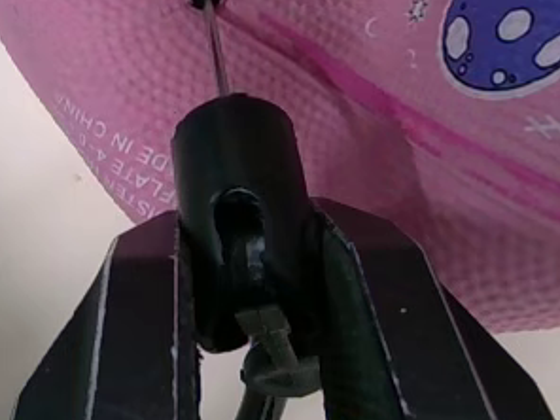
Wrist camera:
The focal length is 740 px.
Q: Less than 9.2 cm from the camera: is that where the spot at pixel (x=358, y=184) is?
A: No.
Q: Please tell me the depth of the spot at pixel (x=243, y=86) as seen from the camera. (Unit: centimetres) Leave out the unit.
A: 13
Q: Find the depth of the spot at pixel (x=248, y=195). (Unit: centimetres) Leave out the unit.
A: 9
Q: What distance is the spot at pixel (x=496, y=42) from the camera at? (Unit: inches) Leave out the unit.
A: 4
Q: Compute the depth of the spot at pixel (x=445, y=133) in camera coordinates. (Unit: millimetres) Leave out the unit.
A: 115
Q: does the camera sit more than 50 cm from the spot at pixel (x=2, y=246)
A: No.
